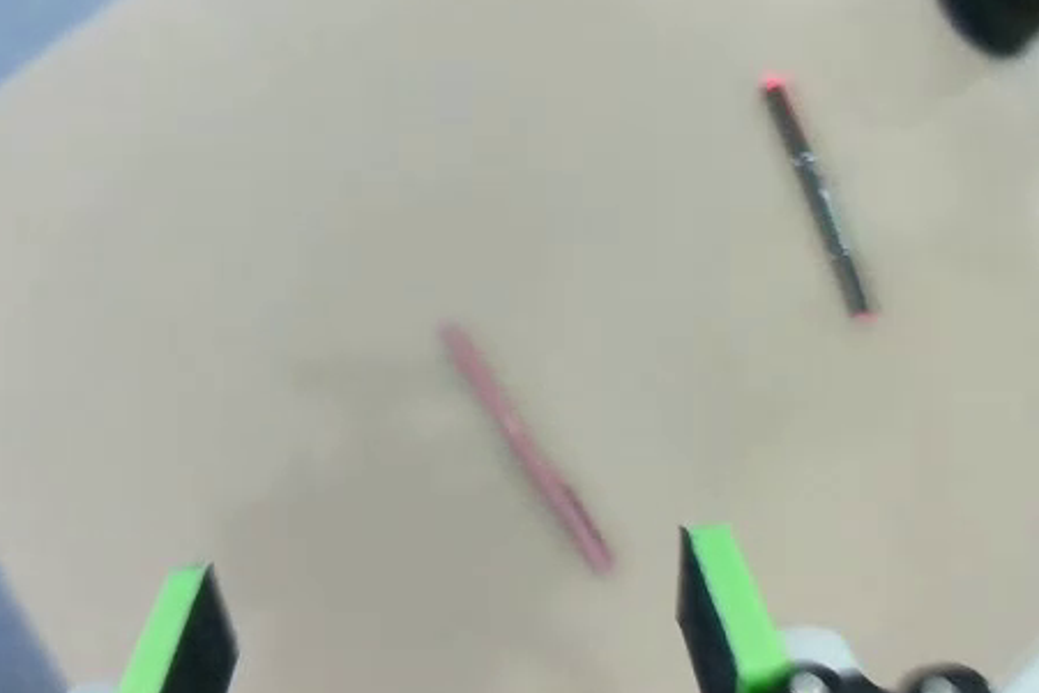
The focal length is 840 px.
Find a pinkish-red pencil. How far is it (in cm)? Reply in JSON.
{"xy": [556, 491], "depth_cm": 39.0}
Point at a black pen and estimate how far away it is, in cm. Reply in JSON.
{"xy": [775, 93], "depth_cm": 40.5}
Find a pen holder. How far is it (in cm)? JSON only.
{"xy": [991, 1], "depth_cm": 37.5}
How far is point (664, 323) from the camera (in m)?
0.401
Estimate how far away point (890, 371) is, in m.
0.395
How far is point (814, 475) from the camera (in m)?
0.390
